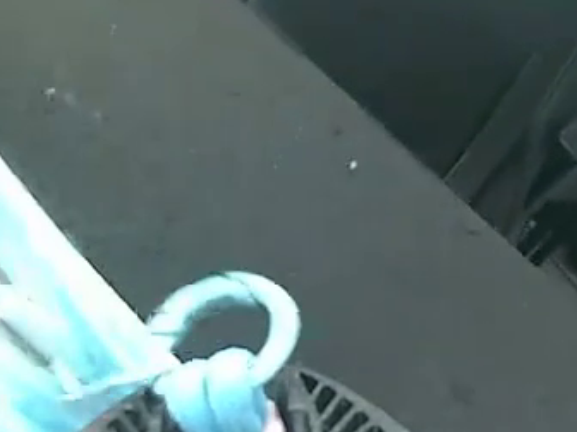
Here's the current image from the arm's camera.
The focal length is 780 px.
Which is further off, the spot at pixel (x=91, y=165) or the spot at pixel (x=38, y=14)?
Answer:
the spot at pixel (x=38, y=14)
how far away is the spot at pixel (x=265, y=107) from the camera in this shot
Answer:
49.6 centimeters
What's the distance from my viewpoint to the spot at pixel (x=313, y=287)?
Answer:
41.1 centimeters
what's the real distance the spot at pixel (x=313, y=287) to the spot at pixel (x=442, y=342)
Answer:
7.7 centimeters
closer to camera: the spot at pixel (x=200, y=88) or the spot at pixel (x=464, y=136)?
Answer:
the spot at pixel (x=200, y=88)
